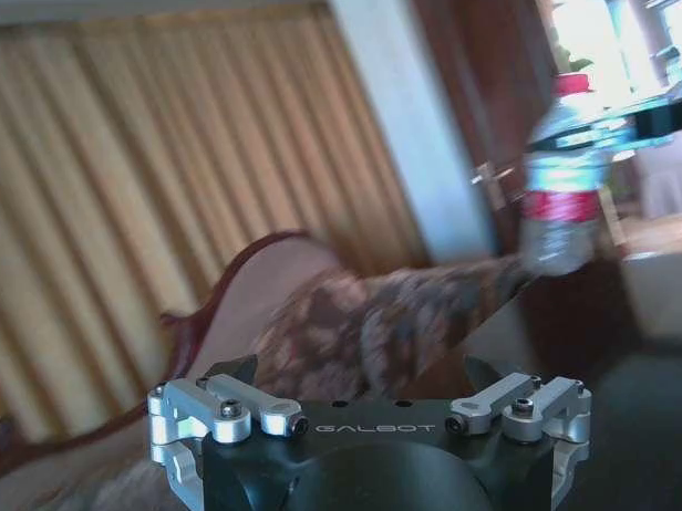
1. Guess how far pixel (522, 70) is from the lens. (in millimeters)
Depth: 2272 millimeters.
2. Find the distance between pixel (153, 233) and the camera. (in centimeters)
209.1 centimeters or so.
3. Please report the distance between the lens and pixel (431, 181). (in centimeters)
It's about 242.0 centimeters away.
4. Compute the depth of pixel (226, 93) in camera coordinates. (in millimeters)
About 2481 millimeters.
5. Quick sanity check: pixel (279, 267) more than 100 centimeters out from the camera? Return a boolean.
true
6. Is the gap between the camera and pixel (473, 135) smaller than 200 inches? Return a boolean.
true
